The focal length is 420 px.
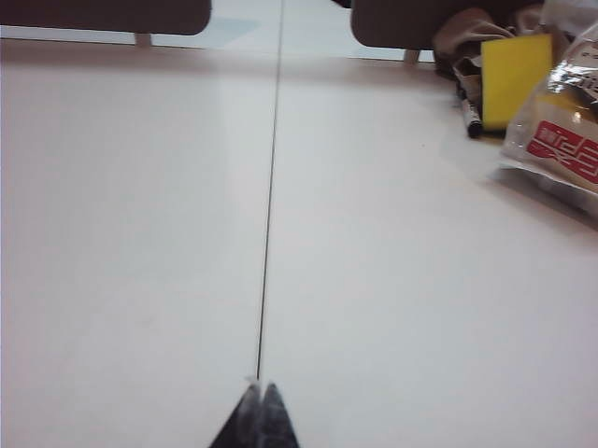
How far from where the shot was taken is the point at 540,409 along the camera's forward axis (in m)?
0.216

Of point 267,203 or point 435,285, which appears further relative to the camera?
point 267,203

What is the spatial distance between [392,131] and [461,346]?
27.7 centimetres

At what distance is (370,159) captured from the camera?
0.409 m

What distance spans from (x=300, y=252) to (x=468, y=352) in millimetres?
122

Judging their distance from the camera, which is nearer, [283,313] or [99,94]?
[283,313]

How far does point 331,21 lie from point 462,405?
2.553 feet

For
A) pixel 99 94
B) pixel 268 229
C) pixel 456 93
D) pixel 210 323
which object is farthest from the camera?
pixel 456 93

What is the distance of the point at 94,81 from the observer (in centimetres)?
51.0

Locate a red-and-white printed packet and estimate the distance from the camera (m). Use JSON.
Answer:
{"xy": [562, 130], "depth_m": 0.347}

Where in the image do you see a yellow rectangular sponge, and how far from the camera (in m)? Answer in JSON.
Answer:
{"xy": [514, 76], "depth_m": 0.452}

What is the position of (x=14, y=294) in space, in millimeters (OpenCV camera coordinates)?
(-170, 42, 251)

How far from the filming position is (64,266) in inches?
10.67

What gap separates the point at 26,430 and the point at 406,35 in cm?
63.2

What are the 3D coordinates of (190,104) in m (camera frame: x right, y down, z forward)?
(-0.128, -0.134, 0.479)

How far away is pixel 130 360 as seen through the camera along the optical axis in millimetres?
222

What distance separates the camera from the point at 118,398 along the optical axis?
0.206m

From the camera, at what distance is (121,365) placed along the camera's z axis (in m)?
0.219

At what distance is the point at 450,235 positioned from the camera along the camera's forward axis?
1.062 ft
